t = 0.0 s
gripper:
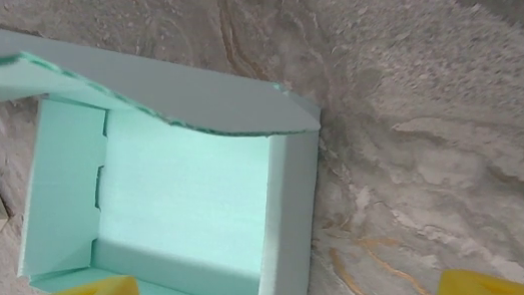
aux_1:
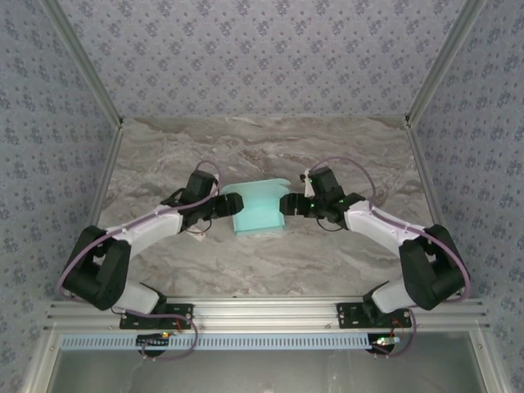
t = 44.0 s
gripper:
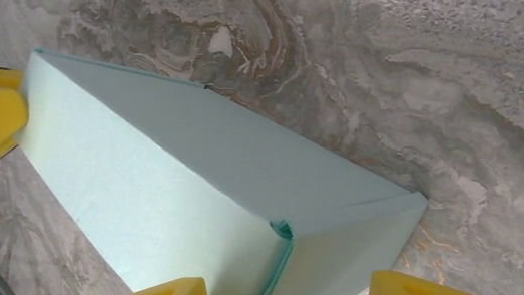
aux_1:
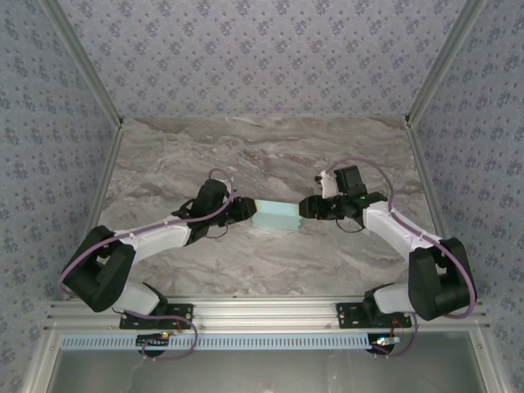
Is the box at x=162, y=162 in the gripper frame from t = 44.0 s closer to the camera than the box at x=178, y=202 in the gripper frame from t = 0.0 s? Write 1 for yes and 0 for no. 1
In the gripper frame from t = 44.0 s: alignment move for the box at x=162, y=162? left: 3.6 centimetres; up: 1.9 centimetres
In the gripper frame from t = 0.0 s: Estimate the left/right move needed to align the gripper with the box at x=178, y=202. left: 5.9 centimetres
